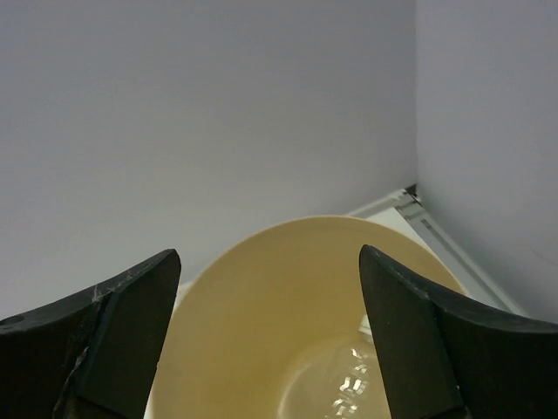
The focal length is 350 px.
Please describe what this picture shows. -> The picture shows a rounded tan, bowl-like object with a shiny area inside it, set against plain grey surfaces in dim light.
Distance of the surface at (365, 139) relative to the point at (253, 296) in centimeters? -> 32.5 centimeters.
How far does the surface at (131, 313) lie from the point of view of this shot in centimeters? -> 10.3 centimeters.
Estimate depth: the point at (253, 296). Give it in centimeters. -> 32.9 centimeters.
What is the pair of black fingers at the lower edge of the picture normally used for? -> Grasping and holding objects.
